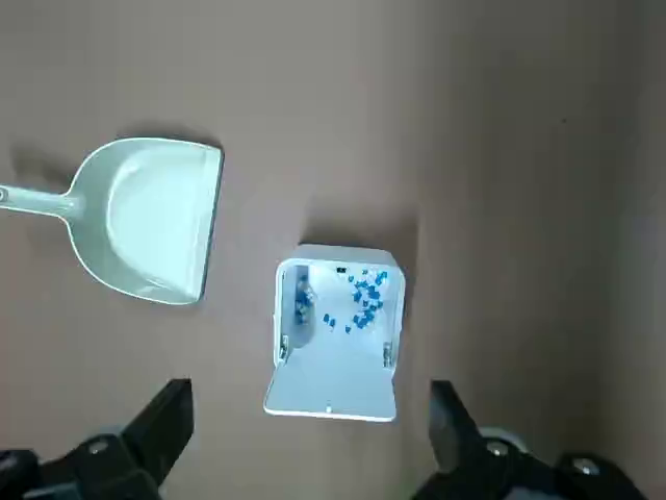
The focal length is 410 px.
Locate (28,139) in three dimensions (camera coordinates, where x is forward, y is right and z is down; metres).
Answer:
(0.569, -0.435, -0.166)

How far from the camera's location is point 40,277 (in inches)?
24.12

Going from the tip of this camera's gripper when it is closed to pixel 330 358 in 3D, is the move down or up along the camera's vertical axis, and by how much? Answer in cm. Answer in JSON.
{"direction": "down", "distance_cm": 8.0}

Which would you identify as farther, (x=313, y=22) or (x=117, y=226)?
(x=117, y=226)

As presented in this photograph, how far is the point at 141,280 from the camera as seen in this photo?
1.987 feet

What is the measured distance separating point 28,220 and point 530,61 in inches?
29.07

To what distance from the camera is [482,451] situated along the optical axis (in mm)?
94

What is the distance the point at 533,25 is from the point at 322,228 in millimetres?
376

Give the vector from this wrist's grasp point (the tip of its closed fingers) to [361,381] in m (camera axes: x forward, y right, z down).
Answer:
(0.300, 0.039, 0.092)

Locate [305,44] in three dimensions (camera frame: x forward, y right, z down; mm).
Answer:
(523, -38, -276)

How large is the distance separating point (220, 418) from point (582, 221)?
618 mm

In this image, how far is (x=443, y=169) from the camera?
54.9 cm

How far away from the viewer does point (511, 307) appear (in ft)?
1.925

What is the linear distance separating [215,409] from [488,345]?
0.437 m

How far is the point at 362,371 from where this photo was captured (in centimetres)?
48.3

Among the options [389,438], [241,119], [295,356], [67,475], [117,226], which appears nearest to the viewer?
[67,475]

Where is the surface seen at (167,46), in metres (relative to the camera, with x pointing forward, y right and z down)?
(0.532, -0.223, -0.278)

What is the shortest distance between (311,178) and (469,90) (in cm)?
23.9

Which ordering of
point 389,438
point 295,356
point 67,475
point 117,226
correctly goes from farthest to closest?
1. point 389,438
2. point 117,226
3. point 295,356
4. point 67,475

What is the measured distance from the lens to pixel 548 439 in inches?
24.76

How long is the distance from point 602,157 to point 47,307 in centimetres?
83.7

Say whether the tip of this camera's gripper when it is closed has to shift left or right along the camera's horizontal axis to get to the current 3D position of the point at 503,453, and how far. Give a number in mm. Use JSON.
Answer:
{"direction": "right", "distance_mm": 47}

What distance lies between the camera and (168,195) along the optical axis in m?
0.575

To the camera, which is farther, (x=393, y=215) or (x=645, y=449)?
(x=645, y=449)

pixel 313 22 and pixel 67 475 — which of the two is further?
pixel 313 22

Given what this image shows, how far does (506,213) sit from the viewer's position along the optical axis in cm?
55.8

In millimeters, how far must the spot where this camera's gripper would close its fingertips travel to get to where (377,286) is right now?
428
